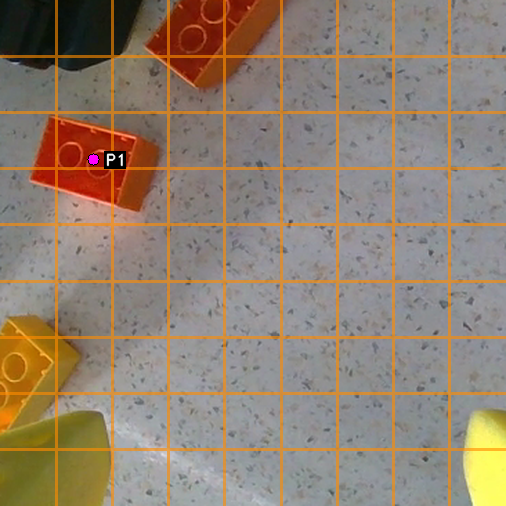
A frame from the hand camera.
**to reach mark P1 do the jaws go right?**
no

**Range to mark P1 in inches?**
Looks like 9.3 in.

